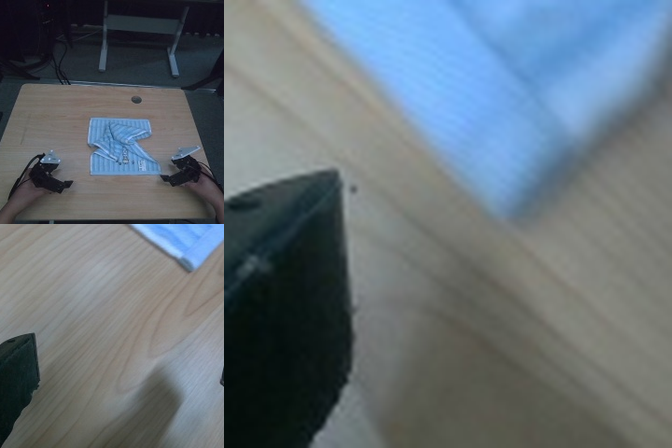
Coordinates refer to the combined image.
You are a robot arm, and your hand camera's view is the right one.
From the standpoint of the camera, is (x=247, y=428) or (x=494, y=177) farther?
(x=494, y=177)

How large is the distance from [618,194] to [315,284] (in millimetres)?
43

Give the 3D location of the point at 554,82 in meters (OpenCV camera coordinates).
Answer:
(0.014, -0.018, 0.120)

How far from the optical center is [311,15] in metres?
0.129

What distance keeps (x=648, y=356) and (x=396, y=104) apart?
0.046 meters

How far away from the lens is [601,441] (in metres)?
0.109

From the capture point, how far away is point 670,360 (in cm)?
11.0

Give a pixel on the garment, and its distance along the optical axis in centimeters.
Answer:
[520, 172], 11.8 centimeters

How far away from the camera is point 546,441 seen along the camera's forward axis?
0.111m

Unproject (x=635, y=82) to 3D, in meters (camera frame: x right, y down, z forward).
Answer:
(0.024, -0.018, 0.117)

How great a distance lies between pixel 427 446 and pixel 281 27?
2.30 inches

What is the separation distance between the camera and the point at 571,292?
11.4 cm

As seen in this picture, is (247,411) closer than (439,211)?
Yes

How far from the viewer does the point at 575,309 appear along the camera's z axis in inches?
4.46

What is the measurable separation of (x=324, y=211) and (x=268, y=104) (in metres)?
0.042

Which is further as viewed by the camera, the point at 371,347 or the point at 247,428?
the point at 371,347

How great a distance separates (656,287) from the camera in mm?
112

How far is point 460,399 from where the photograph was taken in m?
0.114
